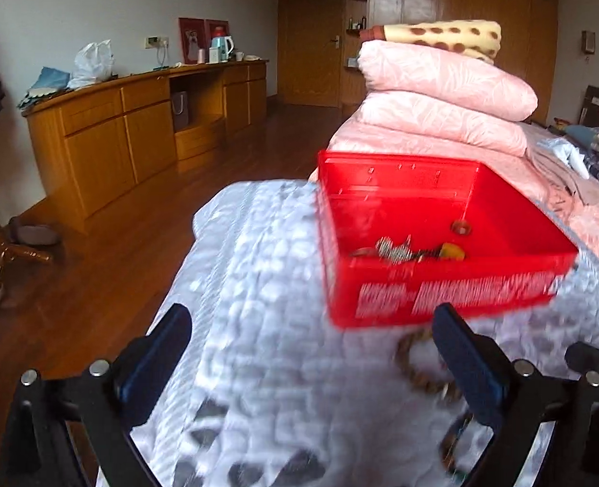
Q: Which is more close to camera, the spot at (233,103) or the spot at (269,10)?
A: the spot at (233,103)
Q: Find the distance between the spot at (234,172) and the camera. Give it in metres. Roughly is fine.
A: approximately 1.8m
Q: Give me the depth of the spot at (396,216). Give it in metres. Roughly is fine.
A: approximately 0.4m
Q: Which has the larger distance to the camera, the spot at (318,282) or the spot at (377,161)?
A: the spot at (377,161)
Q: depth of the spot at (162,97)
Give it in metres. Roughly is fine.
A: approximately 1.4m
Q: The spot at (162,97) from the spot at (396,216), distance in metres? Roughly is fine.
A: approximately 1.6m
